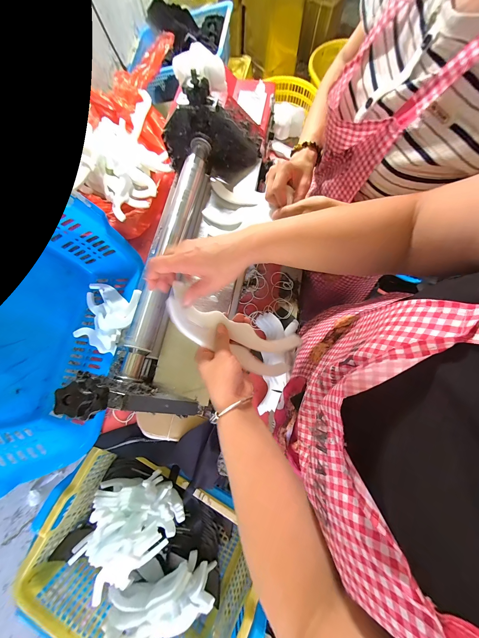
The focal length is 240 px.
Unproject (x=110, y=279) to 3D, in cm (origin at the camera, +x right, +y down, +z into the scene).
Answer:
(-36.3, -11.1, 66.8)

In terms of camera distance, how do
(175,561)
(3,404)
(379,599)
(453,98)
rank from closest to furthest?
(379,599) < (453,98) < (3,404) < (175,561)

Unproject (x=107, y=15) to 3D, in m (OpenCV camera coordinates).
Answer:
(-0.411, -0.944, 0.739)

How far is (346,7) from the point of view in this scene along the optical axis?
1.712 m

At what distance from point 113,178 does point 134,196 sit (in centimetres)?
6.9

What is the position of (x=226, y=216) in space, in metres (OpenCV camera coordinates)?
(-0.026, -0.200, 0.465)

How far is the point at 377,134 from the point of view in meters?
0.328

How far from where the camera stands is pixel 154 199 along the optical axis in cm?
60.6

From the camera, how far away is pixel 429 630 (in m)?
0.120

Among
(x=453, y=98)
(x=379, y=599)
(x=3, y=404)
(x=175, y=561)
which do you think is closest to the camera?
(x=379, y=599)

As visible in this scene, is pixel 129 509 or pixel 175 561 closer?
pixel 129 509

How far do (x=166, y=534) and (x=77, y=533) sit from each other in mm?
326

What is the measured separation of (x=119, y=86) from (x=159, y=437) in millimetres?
918

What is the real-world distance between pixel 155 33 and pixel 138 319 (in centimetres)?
114.0

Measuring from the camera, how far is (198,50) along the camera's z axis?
0.459 m

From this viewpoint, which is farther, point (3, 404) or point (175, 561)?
point (175, 561)

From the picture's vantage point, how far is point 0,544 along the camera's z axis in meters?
0.669

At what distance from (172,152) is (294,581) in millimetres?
703

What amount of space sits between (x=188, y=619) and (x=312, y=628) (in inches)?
19.89

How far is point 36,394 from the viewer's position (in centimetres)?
55.6

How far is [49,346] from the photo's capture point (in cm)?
58.1

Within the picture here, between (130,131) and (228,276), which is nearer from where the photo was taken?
(228,276)

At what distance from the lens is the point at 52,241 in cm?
57.3
